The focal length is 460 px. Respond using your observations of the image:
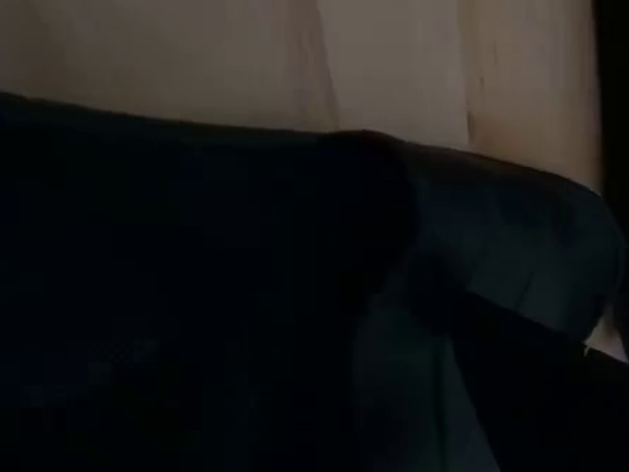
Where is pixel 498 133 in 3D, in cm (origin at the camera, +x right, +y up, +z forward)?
(6.6, 3.7, 16.3)

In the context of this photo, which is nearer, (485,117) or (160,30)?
(160,30)

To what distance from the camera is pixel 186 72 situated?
0.115 metres

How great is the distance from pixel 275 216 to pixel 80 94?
0.054 m

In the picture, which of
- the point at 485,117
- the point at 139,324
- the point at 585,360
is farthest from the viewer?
the point at 485,117

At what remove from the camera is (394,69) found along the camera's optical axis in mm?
139

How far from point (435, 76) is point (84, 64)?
100 millimetres

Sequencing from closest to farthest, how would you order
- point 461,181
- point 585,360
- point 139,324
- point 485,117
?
point 585,360, point 139,324, point 461,181, point 485,117

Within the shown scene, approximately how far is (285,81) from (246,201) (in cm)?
4.5

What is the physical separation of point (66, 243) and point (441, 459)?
4.17 inches

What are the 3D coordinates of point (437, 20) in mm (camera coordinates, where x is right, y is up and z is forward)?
(38, 66, 140)

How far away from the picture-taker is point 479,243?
11.6 cm

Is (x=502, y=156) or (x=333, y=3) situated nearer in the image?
(x=333, y=3)

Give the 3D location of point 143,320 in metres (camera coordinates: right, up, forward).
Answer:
(-0.035, -0.017, 0.093)

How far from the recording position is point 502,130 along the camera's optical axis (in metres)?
0.163

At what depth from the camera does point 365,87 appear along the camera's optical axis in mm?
136

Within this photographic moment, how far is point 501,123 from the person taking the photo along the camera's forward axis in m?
0.162

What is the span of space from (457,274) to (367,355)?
0.030 meters

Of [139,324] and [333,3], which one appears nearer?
[139,324]

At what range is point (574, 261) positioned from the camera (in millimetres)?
144

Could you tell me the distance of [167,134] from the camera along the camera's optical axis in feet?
0.301

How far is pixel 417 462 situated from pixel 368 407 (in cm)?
2.5

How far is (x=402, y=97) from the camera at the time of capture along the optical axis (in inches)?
5.61
